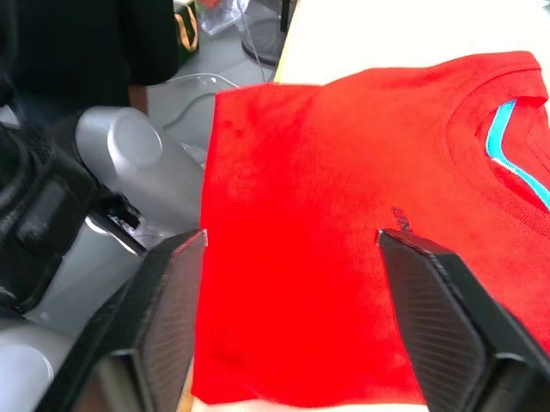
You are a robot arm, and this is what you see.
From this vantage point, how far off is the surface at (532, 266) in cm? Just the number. 16.3
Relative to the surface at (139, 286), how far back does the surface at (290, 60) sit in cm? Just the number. 19.2
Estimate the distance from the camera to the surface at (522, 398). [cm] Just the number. 5.5
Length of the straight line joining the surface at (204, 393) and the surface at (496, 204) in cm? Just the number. 17.4
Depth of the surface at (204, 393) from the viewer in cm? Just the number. 13.3
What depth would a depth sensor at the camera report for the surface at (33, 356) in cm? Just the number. 24.0
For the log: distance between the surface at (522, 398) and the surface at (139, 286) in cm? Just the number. 7.1
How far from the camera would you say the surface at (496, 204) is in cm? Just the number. 18.1
